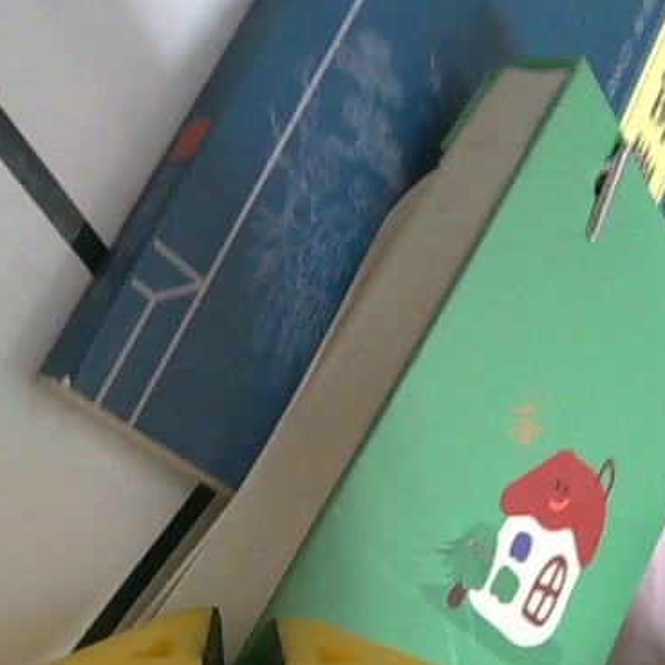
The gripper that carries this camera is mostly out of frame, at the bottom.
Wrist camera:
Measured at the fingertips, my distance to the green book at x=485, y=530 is 0.043 m.
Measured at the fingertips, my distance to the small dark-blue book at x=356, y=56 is 0.085 m.
